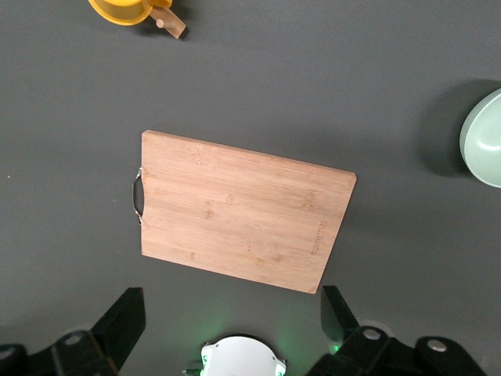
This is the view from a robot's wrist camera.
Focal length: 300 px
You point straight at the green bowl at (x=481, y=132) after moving 31.1 centimetres to the right and 11.9 centimetres up.
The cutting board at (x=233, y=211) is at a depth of 49.9 centimetres.
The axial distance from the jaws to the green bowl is 24.5 centimetres.
